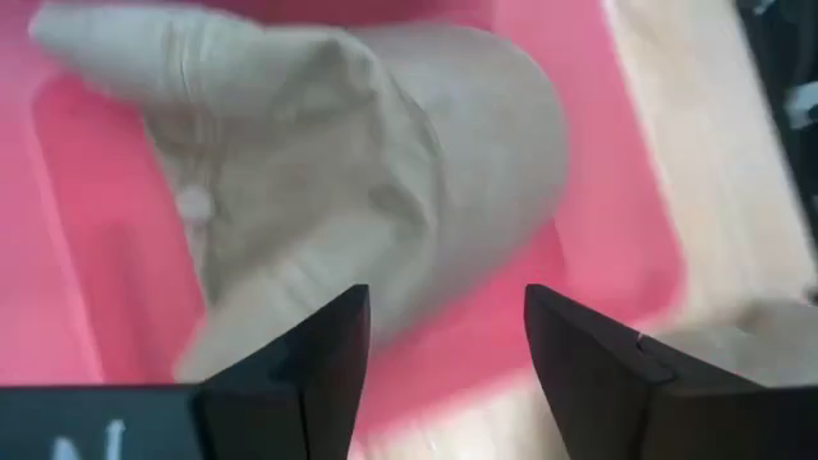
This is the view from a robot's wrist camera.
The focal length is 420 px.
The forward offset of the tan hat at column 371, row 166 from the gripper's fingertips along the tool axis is 63 mm.
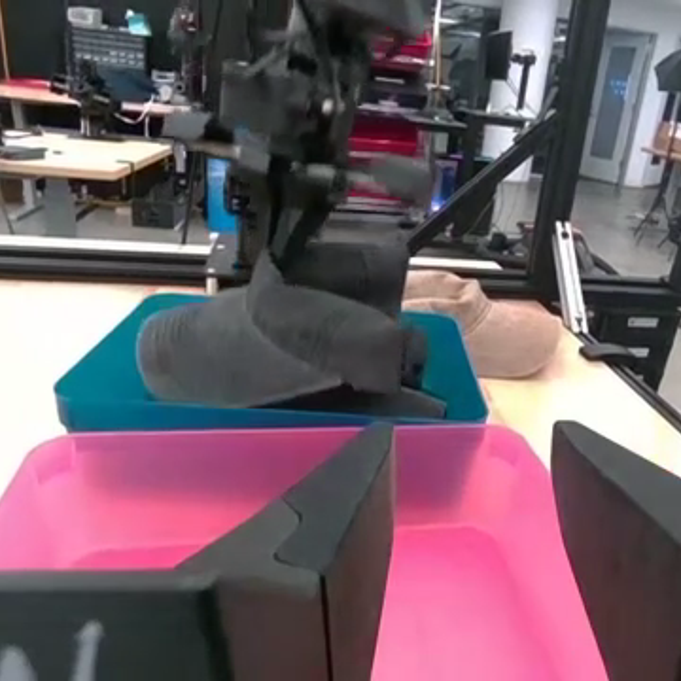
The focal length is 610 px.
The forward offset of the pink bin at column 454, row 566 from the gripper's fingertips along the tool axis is 188 mm.
